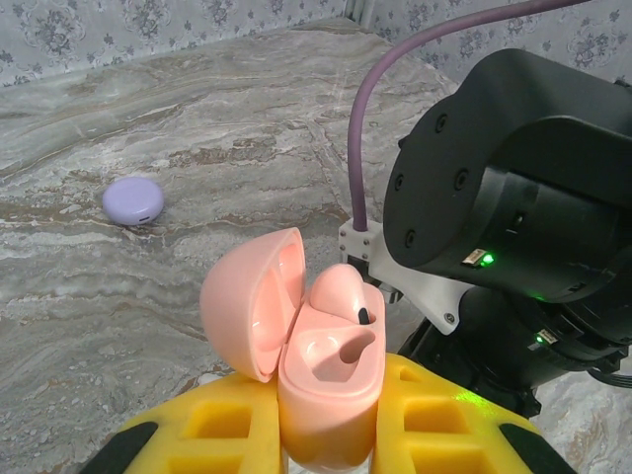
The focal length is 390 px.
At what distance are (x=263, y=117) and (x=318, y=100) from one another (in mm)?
90

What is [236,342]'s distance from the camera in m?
0.073

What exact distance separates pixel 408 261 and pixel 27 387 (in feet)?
0.845

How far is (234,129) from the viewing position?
17.63 inches

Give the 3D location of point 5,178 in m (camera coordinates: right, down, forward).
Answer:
(-0.283, -0.053, 0.344)

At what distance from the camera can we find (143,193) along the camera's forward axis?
33.7 centimetres

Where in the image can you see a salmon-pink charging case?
(331, 380)

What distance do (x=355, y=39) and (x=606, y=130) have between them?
660 mm

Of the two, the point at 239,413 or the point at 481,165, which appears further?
the point at 481,165

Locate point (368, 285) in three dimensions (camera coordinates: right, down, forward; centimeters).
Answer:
(1.2, 1.2, 10.0)

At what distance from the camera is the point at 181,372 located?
26.3 cm

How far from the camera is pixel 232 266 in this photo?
0.263 ft

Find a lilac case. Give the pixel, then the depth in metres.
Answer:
(133,200), 0.329 metres

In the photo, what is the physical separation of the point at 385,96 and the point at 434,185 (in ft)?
1.582

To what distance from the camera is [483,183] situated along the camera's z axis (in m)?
0.100

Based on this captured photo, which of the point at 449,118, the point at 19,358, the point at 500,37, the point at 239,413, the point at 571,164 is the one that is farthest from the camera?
the point at 500,37

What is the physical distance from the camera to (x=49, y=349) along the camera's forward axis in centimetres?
25.8

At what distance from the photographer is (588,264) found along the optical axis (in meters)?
0.116

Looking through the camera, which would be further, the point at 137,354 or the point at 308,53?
the point at 308,53
